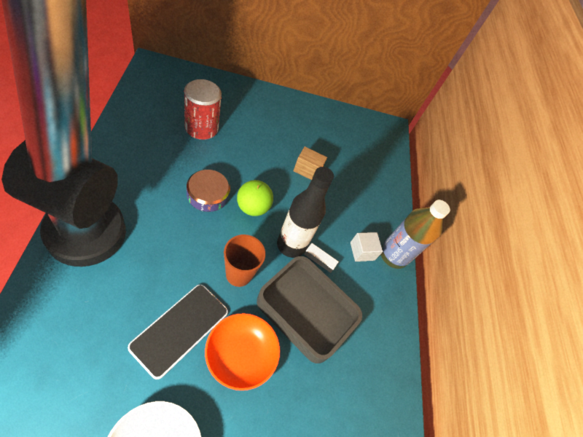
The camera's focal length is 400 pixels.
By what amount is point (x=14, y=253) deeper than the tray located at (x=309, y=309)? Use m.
0.72 m

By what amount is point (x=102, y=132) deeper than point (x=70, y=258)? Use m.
0.18 m

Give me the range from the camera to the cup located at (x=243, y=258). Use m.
0.73 m

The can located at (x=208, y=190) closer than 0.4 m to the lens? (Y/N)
N

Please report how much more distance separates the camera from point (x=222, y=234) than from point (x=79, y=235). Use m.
0.13 m

